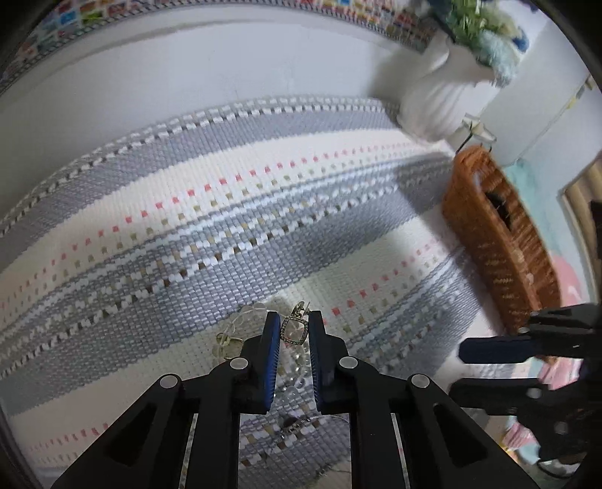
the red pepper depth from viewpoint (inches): no red pepper in this image
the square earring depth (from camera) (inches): 5
